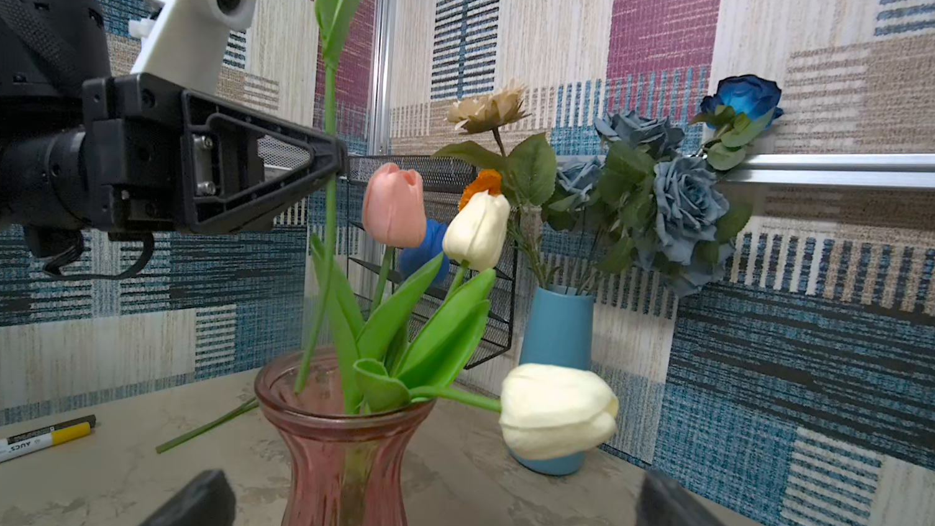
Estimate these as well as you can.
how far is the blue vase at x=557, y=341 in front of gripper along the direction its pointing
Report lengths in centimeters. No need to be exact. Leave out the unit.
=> 35
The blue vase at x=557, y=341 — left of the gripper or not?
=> no
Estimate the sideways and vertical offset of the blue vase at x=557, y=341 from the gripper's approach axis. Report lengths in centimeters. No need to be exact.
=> right 16, then down 23
